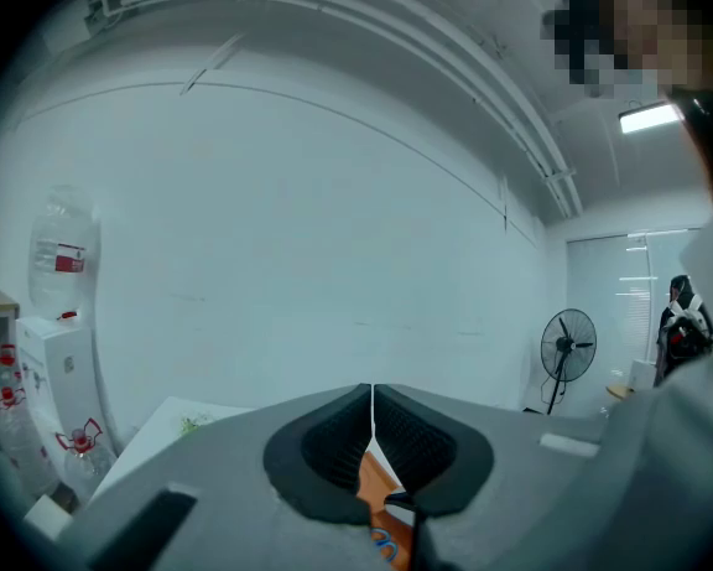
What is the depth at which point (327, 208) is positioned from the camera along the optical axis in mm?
820

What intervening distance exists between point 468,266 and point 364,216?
809mm

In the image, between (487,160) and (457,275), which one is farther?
(487,160)

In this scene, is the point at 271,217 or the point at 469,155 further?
the point at 469,155

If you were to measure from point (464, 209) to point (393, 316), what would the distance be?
0.961m

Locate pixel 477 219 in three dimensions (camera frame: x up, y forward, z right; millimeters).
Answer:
(515, 1229, 913)

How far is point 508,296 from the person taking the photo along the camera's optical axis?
137.1 centimetres

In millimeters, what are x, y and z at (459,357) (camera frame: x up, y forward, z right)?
(-486, 1101, 695)

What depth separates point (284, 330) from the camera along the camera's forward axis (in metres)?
0.733

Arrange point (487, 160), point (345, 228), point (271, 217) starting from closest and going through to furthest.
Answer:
1. point (271, 217)
2. point (345, 228)
3. point (487, 160)

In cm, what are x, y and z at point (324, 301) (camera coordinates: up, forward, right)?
(-6.9, 79.8, -13.6)

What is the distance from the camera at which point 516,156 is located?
5.753 feet

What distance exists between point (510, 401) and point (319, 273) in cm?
235.5

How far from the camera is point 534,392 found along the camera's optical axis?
1.687 m

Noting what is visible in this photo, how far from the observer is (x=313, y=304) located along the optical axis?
781mm

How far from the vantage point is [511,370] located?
4.658 feet

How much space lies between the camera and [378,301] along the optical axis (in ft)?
2.919

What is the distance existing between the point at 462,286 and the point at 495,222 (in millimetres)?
788

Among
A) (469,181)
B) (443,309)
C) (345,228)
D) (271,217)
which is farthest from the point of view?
(469,181)

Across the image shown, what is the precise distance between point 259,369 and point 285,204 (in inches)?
27.37

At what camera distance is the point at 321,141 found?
81.7cm

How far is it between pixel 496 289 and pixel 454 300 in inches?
22.26

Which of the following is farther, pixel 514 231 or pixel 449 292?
pixel 514 231
